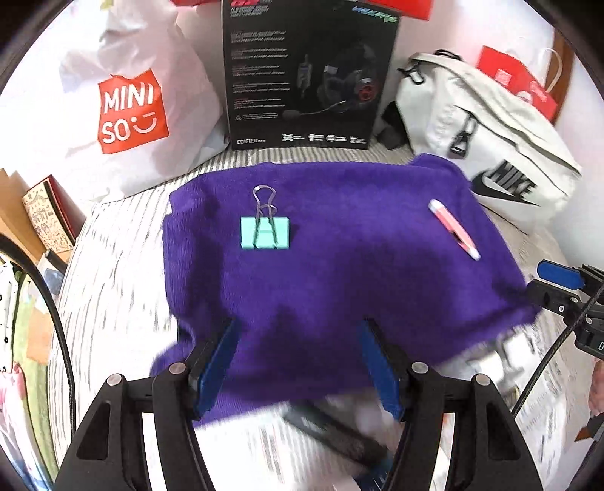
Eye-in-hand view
Which one is farther, camera-wise: the black headset box at pixel x=305, y=76 or point x=148, y=110?
Answer:
the black headset box at pixel x=305, y=76
The black headset box at pixel x=305, y=76 is how far from the teal binder clip at pixel x=265, y=233 (millimeters)?
Answer:
207 mm
Estimate the camera's range to the purple towel at pixel x=339, y=264. I need it in millimeters.
Answer:
202 mm
What depth would a depth sensor at the camera report for point x=412, y=391 (millimeters)?
Answer:
66 mm
How far are the purple towel at pixel x=339, y=264 and point x=194, y=279 from each other (millimeters)?
Answer:
121 mm
what depth is the teal binder clip at pixel x=265, y=233 at
I need it in millimeters.
Answer:
201 mm
i need the depth for point x=155, y=318
I need it in millimeters.
Answer:
170 mm
